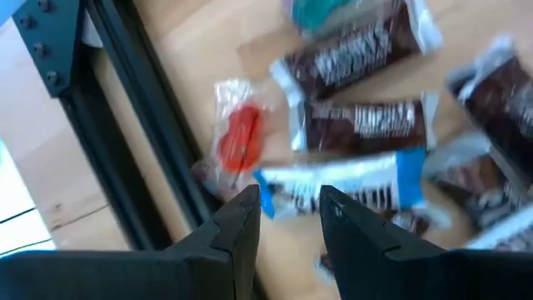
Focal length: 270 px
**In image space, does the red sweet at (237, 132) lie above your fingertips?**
Yes

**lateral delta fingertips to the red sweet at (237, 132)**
Left by 0.03 m

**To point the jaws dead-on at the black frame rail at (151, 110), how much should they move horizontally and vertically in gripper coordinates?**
Left by 0.08 m, up by 0.02 m

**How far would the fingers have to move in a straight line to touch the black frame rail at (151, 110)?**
0.11 m

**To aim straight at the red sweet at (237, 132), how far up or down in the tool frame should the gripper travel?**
Up by 0.01 m

